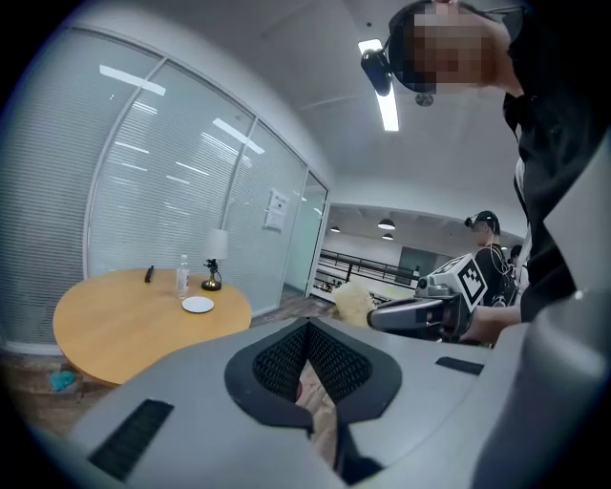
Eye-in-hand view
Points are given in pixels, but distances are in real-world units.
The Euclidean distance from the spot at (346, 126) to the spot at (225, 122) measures one hundred ninety-one centimetres.
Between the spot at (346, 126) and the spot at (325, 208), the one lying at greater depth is the spot at (325, 208).
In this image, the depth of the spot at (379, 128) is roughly one hundred eighty centimetres.
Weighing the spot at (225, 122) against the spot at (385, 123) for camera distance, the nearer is the spot at (225, 122).
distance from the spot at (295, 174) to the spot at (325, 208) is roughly one hundred twenty-four centimetres
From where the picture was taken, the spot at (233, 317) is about sixty centimetres away.
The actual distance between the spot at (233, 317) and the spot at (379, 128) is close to two hundred ninety-five centimetres.
